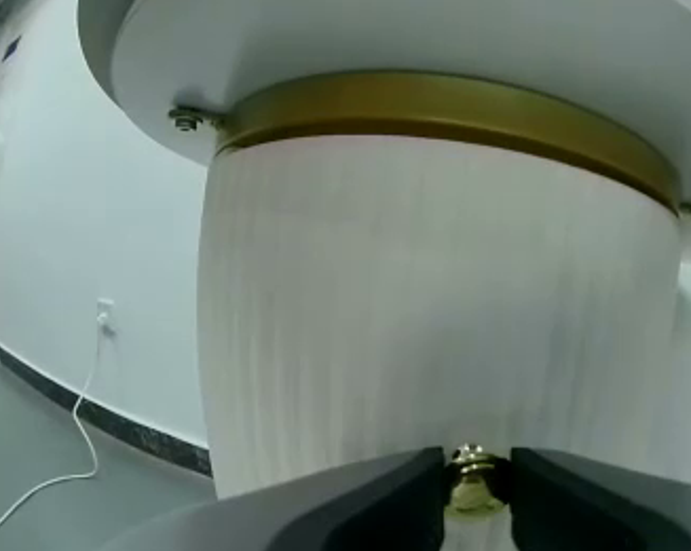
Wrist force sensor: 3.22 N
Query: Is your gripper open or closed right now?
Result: My gripper is mostly closed, with its fingertips on either side of a small shiny brass knob.
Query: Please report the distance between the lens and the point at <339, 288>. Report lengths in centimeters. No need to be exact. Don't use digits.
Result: twelve centimetres
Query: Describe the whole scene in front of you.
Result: A large, pale piece of furniture with a faintly streaked surface fills most of the view, with a gold band beneath its white top. My dark gripper fingers are at a small brass knob near the bottom. To the left, a white cord is plugged into an outlet on a pale wall, above a dark baseboard and a grey floor.
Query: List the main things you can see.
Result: White pedestal-like piece, gold band, brass knob, wall outlet, white cord, gripper fingers
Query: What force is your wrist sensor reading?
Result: My wrist force sensor reads 3.22 N.
